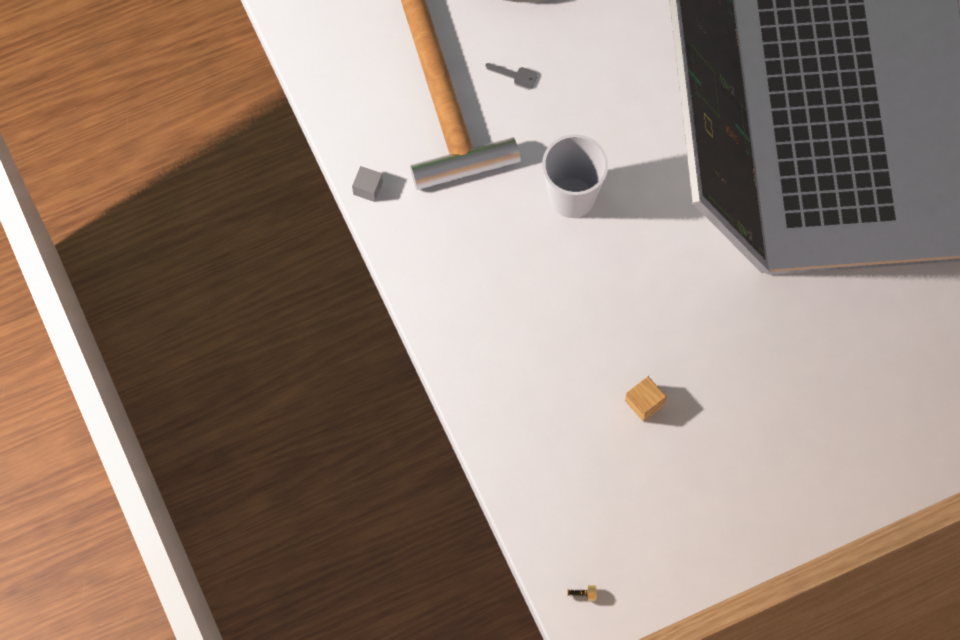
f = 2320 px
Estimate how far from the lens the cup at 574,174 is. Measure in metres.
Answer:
2.36
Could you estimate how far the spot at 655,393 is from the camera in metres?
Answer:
2.27
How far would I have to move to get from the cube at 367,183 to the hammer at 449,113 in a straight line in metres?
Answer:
0.11
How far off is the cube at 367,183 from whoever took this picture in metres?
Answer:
2.35
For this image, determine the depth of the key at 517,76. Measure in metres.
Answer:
2.41
